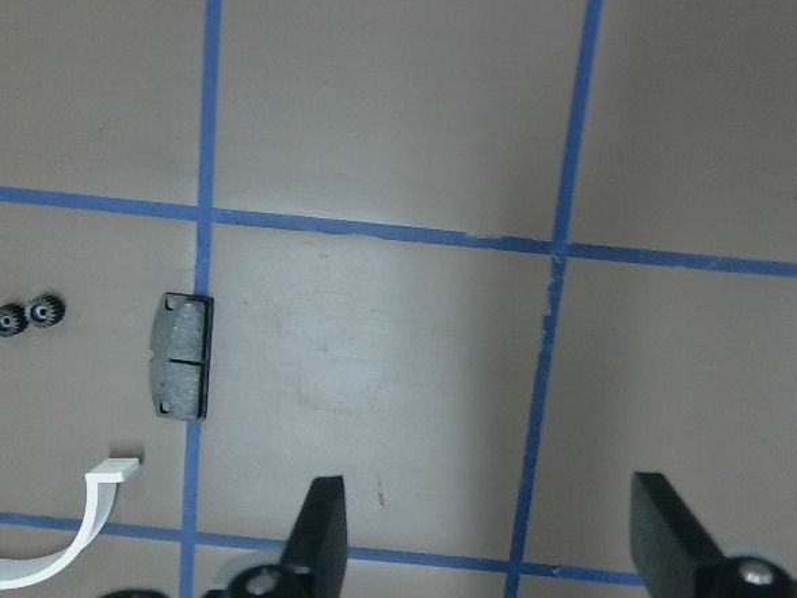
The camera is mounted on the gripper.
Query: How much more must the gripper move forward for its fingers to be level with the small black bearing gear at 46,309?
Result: 0.269 m
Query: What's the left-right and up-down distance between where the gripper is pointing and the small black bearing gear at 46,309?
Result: left 0.282 m and up 0.003 m
